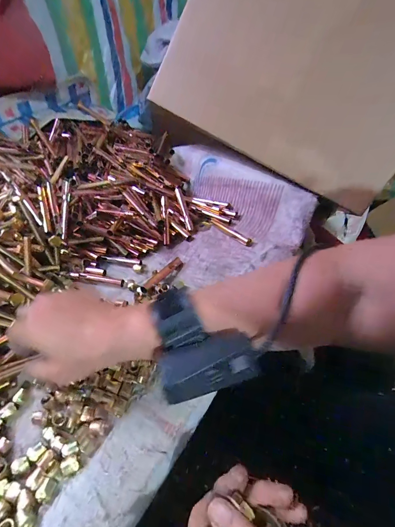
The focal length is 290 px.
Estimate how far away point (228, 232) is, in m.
0.461
